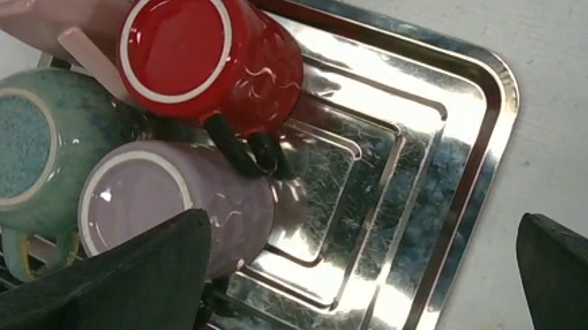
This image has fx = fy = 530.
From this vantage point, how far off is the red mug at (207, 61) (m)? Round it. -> 0.29 metres
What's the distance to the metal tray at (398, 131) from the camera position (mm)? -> 347 millimetres
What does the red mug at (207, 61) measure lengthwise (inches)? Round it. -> 4 inches
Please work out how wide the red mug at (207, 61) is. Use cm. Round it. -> 8 centimetres
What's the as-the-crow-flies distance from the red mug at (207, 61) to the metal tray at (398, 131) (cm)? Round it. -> 13 centimetres
